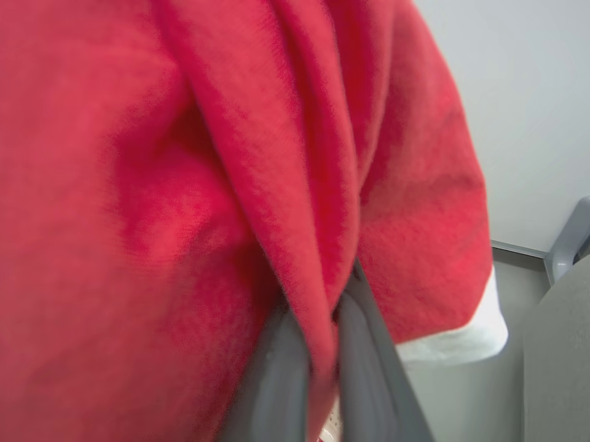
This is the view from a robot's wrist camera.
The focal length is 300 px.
[INFO] camera range to the spot at column 532, row 412: 0.325 m
[INFO] measured depth of the spot at column 539, row 416: 0.308 m
[INFO] farther of the spot at column 554, row 54 and the spot at column 573, row 349: The spot at column 554, row 54
[INFO] lens-to-spot at column 516, row 377 distance: 0.489 m
